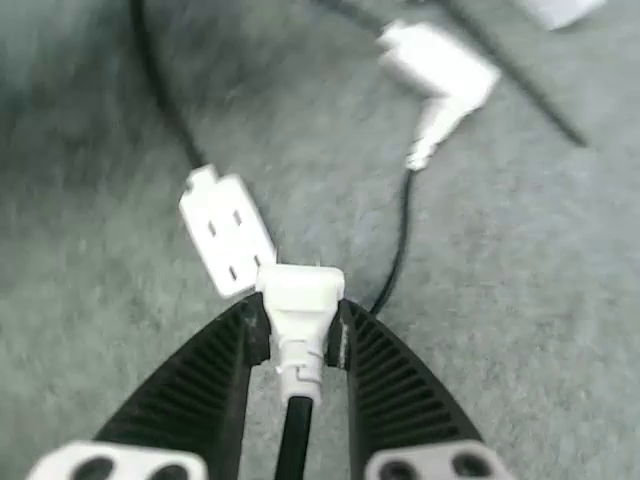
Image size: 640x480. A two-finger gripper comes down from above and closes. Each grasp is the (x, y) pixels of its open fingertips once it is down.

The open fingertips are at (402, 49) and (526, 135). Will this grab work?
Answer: No

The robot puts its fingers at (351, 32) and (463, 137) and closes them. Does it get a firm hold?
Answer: Yes

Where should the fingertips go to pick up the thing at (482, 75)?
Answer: [[395, 123], [442, 23]]

